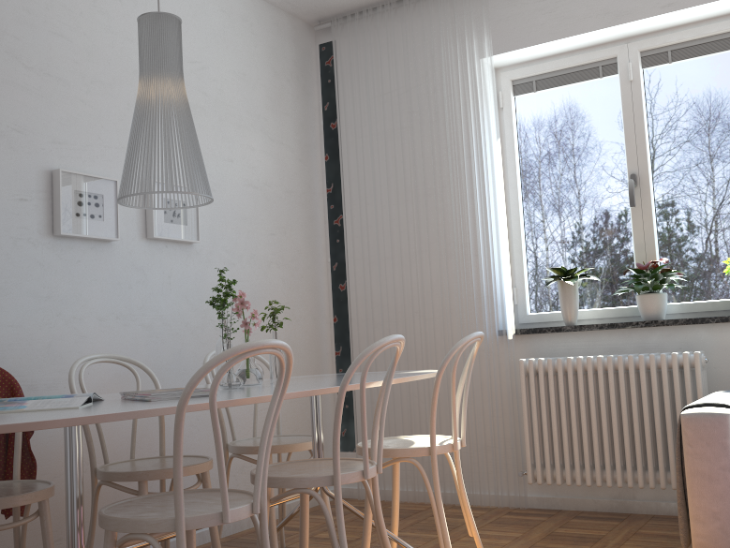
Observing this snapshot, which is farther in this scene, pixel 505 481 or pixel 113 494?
pixel 505 481

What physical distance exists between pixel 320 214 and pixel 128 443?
198cm

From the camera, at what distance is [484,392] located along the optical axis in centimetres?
443

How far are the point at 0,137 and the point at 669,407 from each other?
10.1 ft

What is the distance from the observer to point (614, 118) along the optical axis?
4.47 meters

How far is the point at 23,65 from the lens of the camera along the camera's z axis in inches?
132

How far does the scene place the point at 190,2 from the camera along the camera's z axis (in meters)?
4.25

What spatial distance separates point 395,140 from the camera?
478 centimetres

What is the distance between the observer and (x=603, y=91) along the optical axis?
4.51 meters

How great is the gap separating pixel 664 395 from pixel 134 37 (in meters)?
2.97

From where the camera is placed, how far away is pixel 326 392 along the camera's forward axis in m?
2.50

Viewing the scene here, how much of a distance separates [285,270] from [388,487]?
137 centimetres

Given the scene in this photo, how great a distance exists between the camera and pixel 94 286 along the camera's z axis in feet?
11.7

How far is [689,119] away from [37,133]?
3.14 metres

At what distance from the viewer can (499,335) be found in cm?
440

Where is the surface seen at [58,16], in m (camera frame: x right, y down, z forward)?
(-1.30, -1.09, 3.53)

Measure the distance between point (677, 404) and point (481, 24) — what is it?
2247 millimetres

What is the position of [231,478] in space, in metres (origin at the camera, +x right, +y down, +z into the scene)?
(-0.67, 1.03, 4.18)

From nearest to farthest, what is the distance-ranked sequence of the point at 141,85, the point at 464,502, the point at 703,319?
the point at 141,85
the point at 464,502
the point at 703,319

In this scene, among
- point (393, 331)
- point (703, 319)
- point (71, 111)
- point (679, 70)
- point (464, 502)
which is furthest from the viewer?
point (393, 331)

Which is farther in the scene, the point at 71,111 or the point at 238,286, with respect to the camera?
the point at 238,286

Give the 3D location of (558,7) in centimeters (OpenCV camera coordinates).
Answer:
(103, -142, 439)
